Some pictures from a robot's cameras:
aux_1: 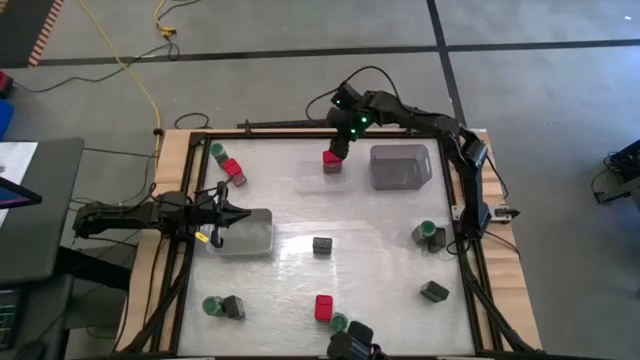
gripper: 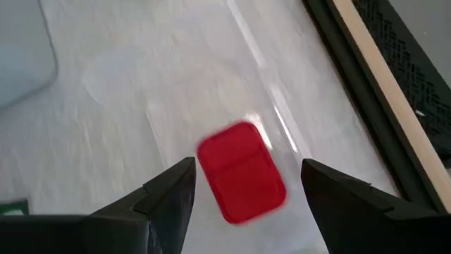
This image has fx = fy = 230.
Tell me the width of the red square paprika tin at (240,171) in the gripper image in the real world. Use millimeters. About 45 mm.
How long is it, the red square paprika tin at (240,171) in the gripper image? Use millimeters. About 64 mm.
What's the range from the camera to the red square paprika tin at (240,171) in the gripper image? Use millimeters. About 153 mm.
